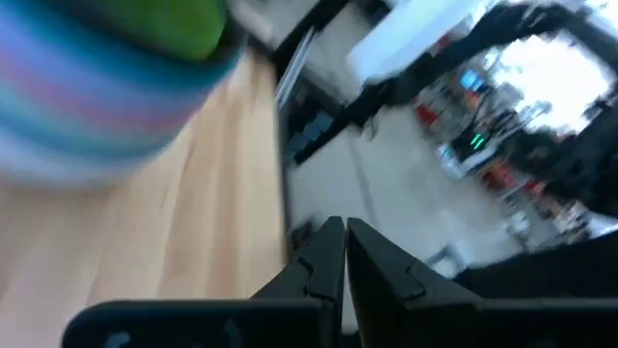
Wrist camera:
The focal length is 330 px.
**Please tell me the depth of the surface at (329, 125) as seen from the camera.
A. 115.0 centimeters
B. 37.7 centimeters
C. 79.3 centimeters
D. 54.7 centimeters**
C

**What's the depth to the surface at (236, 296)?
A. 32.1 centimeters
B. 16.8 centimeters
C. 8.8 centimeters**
A

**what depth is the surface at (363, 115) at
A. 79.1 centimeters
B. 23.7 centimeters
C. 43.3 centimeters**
A

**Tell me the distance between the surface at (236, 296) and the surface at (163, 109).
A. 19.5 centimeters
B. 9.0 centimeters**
A

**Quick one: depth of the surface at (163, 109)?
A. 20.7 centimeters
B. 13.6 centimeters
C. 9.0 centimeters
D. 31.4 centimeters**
A

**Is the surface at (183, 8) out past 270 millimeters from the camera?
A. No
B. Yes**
A

